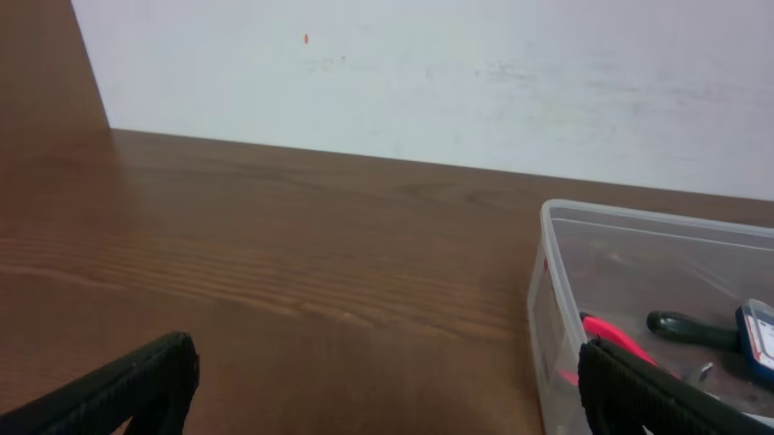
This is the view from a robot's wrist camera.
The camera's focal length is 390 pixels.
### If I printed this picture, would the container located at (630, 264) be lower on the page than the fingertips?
no

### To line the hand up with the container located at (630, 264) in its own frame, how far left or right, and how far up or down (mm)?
right by 205 and down by 109

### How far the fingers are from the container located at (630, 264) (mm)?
313

